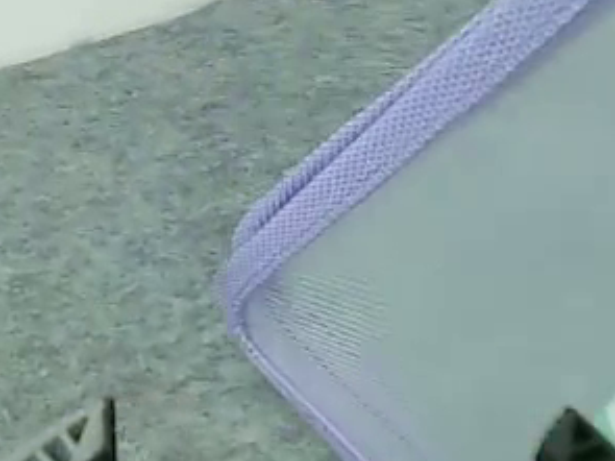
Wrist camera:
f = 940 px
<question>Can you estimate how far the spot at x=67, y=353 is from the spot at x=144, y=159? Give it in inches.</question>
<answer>It's about 4.9 in.</answer>
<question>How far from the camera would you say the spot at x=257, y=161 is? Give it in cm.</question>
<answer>Roughly 42.3 cm from the viewpoint.</answer>
